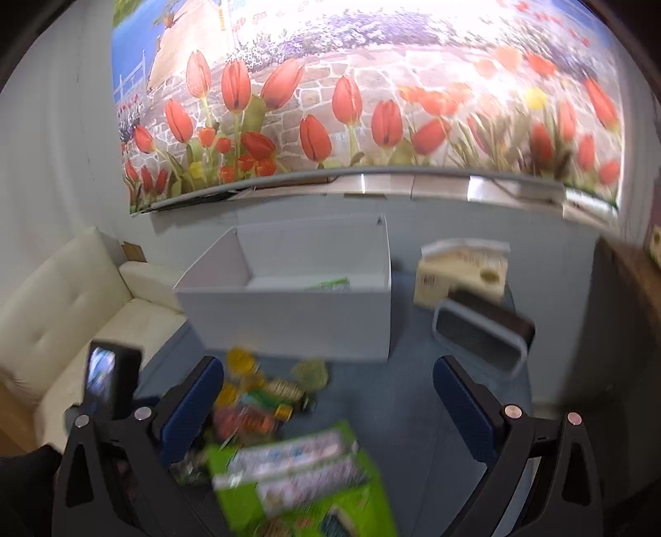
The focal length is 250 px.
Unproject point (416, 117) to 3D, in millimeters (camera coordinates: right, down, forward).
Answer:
(161, -299, 362)

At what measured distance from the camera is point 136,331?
2.637 feet

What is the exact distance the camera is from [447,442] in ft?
0.681

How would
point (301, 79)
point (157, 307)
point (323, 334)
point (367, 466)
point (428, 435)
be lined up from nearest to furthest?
1. point (367, 466)
2. point (428, 435)
3. point (323, 334)
4. point (301, 79)
5. point (157, 307)

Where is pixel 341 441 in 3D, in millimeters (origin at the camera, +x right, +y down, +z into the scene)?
(15, 153, 215)

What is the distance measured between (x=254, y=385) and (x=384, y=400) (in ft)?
0.499

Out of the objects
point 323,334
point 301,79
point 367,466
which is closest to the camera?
point 367,466

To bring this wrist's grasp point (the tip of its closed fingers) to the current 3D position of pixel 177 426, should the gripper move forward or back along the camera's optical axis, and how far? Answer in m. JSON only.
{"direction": "back", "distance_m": 0.066}

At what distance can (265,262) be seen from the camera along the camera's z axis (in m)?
0.493

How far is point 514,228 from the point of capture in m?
0.398

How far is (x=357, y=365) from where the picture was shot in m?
0.313

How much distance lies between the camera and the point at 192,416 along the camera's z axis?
74mm

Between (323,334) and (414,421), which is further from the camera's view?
(323,334)

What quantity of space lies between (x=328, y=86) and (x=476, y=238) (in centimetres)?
41.2

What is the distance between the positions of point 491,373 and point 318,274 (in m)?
0.343

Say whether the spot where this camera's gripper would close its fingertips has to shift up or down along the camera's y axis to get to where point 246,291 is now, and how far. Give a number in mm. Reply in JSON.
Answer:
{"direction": "up", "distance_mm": 30}

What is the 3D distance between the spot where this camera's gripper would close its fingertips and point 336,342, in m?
0.175

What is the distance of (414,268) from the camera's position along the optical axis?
53.4 centimetres

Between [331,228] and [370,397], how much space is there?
0.917ft

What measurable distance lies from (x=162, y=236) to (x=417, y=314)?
3.072ft

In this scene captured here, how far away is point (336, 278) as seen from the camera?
473 mm

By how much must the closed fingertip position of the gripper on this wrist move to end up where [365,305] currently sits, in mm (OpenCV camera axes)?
(39, -16, 130)

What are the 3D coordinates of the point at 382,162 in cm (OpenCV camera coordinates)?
(10.6, -23.4, 43.7)

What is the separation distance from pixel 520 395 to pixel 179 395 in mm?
339

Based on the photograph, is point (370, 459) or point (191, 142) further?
point (191, 142)

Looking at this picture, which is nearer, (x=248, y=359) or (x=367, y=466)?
(x=367, y=466)

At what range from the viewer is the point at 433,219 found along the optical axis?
46.3cm
